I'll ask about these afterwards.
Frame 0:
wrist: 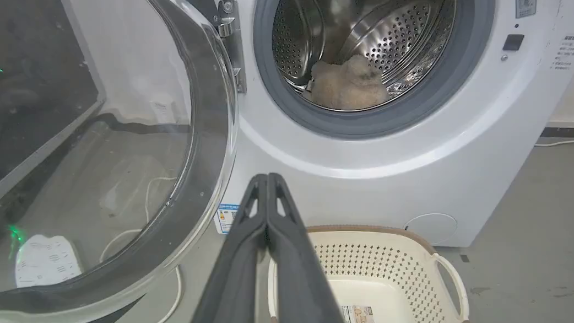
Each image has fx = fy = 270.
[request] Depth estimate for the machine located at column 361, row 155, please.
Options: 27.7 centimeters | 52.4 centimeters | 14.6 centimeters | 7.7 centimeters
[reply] 52.4 centimeters
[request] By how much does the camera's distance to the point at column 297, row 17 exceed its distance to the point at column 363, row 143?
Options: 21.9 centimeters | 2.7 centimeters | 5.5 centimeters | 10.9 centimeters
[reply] 21.9 centimeters
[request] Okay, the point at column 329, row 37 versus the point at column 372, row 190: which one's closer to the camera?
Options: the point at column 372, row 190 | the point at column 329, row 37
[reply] the point at column 372, row 190
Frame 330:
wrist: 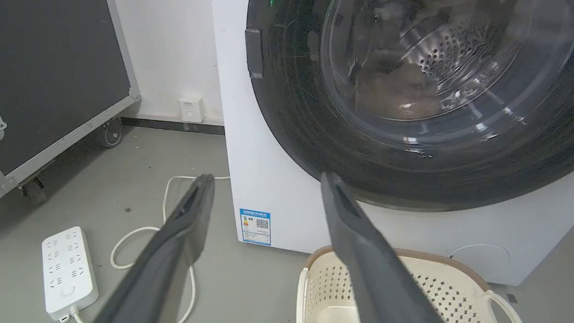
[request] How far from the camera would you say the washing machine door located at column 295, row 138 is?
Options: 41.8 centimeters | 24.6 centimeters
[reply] 41.8 centimeters
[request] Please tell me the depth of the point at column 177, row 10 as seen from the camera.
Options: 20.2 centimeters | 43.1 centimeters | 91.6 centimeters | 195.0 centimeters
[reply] 91.6 centimeters
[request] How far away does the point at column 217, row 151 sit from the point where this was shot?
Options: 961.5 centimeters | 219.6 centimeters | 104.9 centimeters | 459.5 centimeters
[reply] 104.9 centimeters
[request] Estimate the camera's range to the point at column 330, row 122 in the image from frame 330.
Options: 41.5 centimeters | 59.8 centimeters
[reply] 41.5 centimeters
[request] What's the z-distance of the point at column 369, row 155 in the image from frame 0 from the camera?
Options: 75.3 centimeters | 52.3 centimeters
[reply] 52.3 centimeters
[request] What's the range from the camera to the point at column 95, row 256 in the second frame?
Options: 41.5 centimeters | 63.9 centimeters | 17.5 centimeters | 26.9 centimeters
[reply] 63.9 centimeters
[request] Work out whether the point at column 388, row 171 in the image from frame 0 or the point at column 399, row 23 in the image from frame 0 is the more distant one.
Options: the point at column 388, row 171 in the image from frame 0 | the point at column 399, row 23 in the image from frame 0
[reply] the point at column 399, row 23 in the image from frame 0
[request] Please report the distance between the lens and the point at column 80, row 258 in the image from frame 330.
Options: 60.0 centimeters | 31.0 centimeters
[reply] 60.0 centimeters
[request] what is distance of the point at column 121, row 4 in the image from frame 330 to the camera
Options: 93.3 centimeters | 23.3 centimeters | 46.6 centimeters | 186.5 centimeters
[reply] 93.3 centimeters
